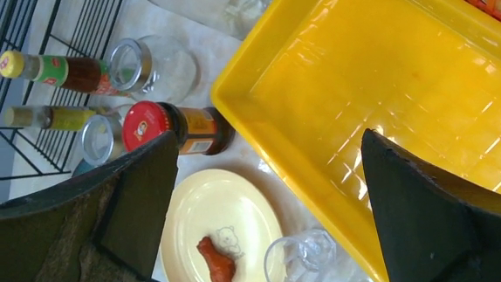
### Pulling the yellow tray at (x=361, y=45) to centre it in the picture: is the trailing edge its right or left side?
right

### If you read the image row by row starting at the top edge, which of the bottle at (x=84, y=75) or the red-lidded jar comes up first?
the bottle

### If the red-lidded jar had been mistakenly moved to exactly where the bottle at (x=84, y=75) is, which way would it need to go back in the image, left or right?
right

